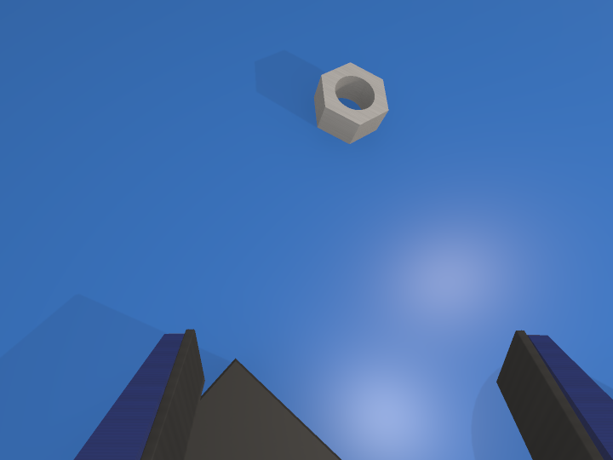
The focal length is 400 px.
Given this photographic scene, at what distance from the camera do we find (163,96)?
23.3 cm

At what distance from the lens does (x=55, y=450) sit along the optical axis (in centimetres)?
16.6

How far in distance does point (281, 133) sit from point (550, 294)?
0.609 feet

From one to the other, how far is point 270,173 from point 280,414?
12.8cm

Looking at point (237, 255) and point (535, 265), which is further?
point (535, 265)

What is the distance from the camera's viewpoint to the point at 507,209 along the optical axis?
0.254m

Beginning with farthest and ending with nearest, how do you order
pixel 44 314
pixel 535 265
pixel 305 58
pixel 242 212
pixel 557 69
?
pixel 557 69 > pixel 305 58 > pixel 535 265 > pixel 242 212 > pixel 44 314

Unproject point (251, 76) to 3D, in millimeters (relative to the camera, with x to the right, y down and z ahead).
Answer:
(-34, -95, 251)

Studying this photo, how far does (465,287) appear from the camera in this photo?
22.9cm

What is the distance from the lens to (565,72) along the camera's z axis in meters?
0.311

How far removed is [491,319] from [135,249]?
0.636ft

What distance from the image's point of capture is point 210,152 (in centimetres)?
22.7

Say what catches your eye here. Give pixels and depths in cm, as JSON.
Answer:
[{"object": "nut", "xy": [355, 91], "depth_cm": 25.2}]

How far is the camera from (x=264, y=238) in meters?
0.215

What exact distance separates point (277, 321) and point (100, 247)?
0.093 metres

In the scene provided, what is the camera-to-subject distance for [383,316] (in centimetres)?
21.3

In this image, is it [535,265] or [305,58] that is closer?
[535,265]

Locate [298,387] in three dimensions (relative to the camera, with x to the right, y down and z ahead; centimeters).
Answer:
(-0.4, 7.5, 19.3)
